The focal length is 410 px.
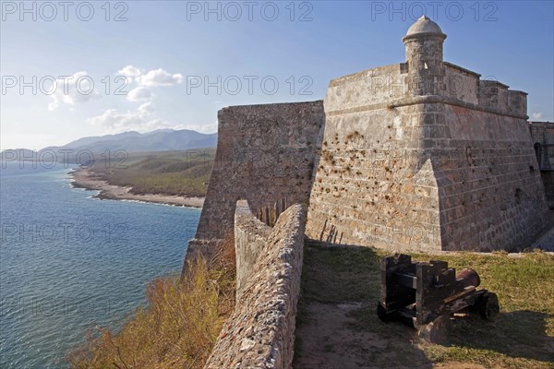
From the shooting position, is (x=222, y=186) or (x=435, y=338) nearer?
(x=435, y=338)

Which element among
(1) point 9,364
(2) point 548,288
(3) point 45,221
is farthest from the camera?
(3) point 45,221

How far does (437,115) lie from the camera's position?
10602 millimetres

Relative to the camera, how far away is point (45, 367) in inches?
572

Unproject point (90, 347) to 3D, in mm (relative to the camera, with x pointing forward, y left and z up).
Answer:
(11375, 5107, -4473)

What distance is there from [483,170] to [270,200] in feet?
23.5

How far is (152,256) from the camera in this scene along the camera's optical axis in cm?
2652

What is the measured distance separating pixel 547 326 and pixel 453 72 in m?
7.79

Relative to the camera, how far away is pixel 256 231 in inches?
325

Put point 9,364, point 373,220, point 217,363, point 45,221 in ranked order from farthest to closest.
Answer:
point 45,221
point 9,364
point 373,220
point 217,363

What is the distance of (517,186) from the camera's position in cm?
1475

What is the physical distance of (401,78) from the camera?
11.0 metres

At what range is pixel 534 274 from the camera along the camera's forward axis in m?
7.41

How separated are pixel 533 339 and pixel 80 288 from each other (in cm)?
2148

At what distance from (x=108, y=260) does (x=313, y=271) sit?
2184cm

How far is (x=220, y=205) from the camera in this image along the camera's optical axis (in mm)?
15750

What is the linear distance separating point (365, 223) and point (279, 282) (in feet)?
25.3

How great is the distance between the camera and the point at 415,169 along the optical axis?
34.8 ft

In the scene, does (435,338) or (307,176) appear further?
(307,176)

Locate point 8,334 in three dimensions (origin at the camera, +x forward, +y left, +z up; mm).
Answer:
(17047, 11033, -6172)

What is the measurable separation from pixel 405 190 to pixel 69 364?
12517 millimetres

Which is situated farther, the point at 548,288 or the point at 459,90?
the point at 459,90

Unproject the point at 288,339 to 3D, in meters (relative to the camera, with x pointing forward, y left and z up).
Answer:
(3.89, -0.11, -1.46)
